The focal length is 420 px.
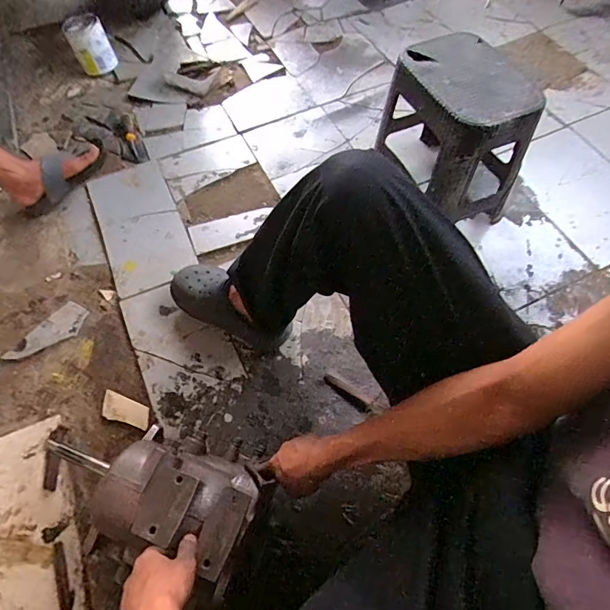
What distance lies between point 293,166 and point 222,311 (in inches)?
18.73

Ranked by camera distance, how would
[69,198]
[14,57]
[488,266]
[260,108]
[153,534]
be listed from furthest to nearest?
1. [14,57]
2. [260,108]
3. [69,198]
4. [488,266]
5. [153,534]

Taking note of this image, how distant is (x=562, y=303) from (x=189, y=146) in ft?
3.27

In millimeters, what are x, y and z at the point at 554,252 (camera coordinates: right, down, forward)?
(574, -122, 974)

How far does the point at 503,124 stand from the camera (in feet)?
2.49

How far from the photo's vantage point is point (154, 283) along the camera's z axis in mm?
956

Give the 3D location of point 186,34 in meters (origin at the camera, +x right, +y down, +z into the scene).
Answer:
(-0.402, -0.916, 1.431)

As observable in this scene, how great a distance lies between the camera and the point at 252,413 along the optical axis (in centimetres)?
80.7

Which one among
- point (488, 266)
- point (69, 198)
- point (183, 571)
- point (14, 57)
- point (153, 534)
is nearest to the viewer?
point (183, 571)

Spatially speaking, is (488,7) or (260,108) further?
(488,7)

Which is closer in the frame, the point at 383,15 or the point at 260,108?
the point at 260,108

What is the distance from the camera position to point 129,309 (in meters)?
0.92

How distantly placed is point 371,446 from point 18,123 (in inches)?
53.29

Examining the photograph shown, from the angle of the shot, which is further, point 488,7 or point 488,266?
point 488,7

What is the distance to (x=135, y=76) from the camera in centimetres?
139.4

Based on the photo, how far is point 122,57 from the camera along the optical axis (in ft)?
4.47

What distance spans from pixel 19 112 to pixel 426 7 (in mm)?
1366

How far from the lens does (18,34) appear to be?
1429mm

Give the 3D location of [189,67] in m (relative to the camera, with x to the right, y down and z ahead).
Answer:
(-0.337, -0.695, 1.238)

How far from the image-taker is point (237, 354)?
34.12 inches

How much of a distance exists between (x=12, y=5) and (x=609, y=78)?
193.2 cm

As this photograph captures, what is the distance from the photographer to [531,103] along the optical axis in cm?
78.5

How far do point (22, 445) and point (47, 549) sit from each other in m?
0.19
